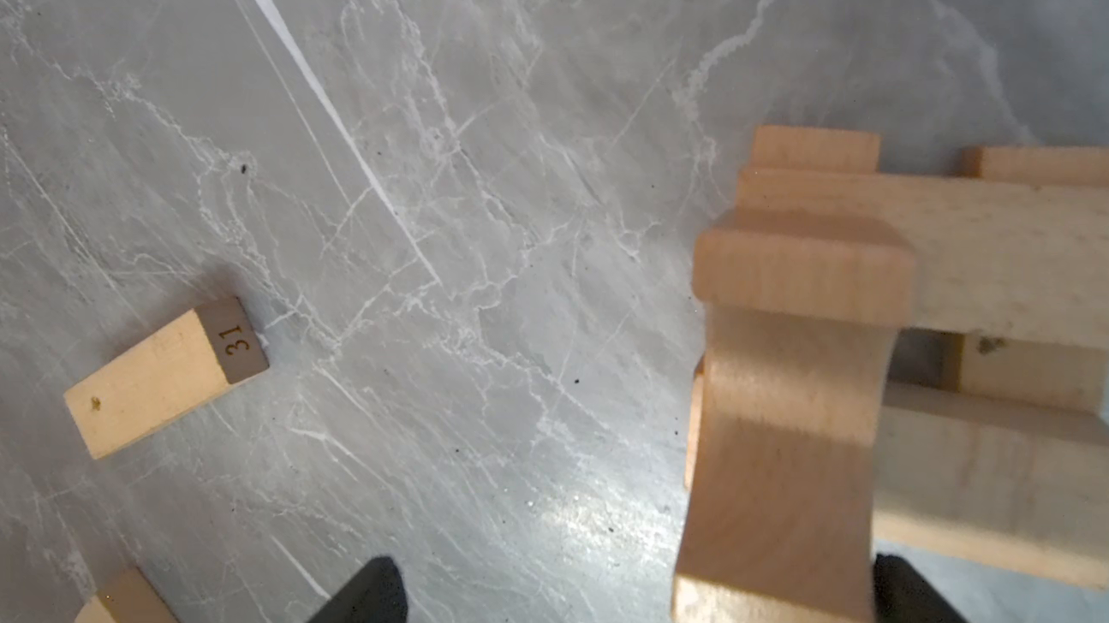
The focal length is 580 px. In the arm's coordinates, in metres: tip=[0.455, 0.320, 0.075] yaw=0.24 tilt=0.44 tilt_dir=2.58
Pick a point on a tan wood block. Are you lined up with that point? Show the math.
Tan wood block: at (199, 357)
Going straight down, the gripper lands at: (697, 435)
Gap right in the image ≈ -0.149 m
Gap up in the image ≈ 0.010 m
Image right, in the arm's axes = (cos(yaw), sin(yaw)) = (cos(0.24), sin(0.24)) = (0.971, 0.238)
Image up, in the arm's axes = (-sin(yaw), cos(yaw)) = (-0.238, 0.971)
Move = gap right × image right + gap up × image up = -0.149 × (0.971, 0.238) + 0.010 × (-0.238, 0.971) = (-0.147, -0.026) m
Goal = tip + move = (0.455, 0.320) + (-0.147, -0.026) = (0.308, 0.294) m
Distance to move = √((-0.147)² + (-0.026)²) = 0.149 m
Lined up (within 0.02 m)? 0.149 ≥ 0.02, so no
